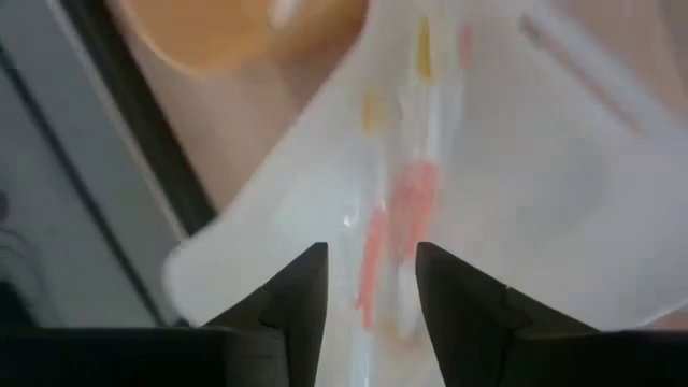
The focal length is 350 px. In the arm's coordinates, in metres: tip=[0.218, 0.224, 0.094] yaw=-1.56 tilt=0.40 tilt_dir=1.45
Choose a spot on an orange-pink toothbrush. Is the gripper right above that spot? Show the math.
Orange-pink toothbrush: pixel (414, 199)
Going straight down, the gripper lands at: (431, 184)
Gap right in the picture: about -0.008 m
Gap up in the picture: about -0.008 m
Picture right, in the arm's axes = (cos(yaw), sin(yaw)) = (cos(-1.56), sin(-1.56)) = (0.011, -1.000)
Picture up, in the arm's axes = (-sin(yaw), cos(yaw)) = (1.000, 0.011)
Move = gap right * picture right + gap up * picture up = -0.008 * (0.011, -1.000) + (-0.008) * (1.000, 0.011) = (-0.008, 0.008) m
New position = tip + move = (0.218, 0.224) + (-0.008, 0.008) = (0.210, 0.232) m
Length of the move = sqrt((-0.008)^2 + 0.008^2) = 0.011 m
Lined up (within 0.02 m)? 0.011 < 0.02, so yes
